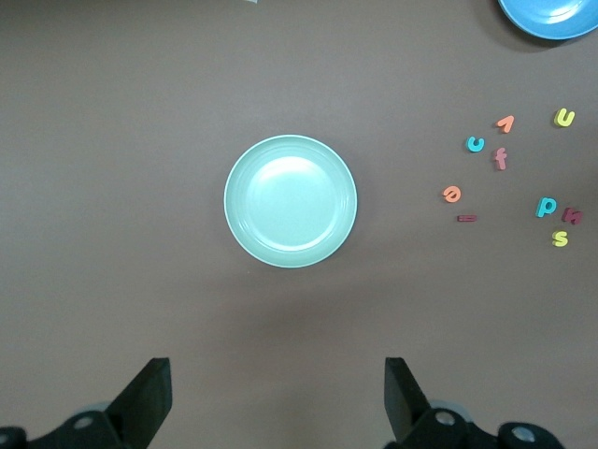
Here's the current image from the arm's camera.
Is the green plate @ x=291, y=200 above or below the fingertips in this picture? above
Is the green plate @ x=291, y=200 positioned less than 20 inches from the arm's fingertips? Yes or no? yes
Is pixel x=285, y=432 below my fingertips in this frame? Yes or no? yes
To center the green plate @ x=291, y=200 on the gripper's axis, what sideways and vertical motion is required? left: 0.3 inches, then up: 2.8 inches
